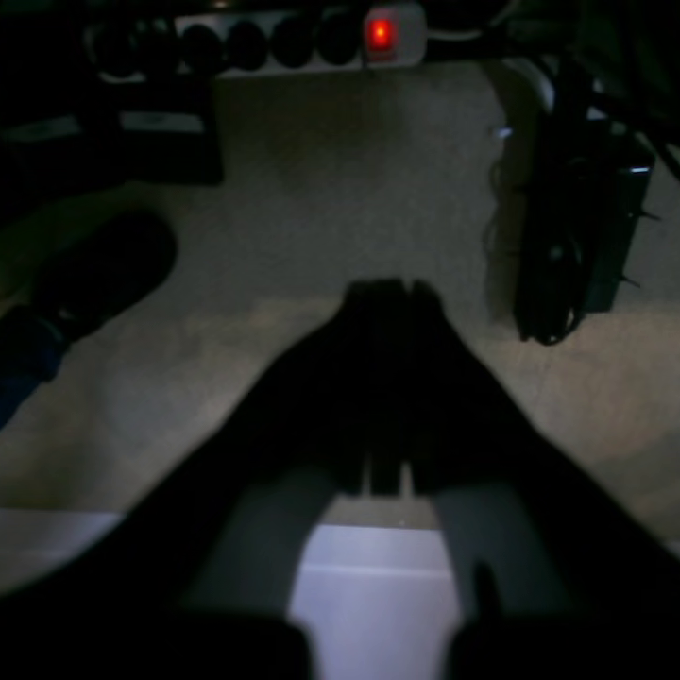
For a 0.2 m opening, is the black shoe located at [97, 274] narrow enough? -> yes
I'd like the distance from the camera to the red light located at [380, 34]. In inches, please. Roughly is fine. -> About 17 in from the camera.
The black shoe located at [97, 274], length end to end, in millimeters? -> It comes to about 193 mm.
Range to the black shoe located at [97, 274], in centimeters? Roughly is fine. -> About 65 cm from the camera.
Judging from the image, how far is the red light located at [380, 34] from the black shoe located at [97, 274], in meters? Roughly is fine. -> About 0.46 m, straight-line.
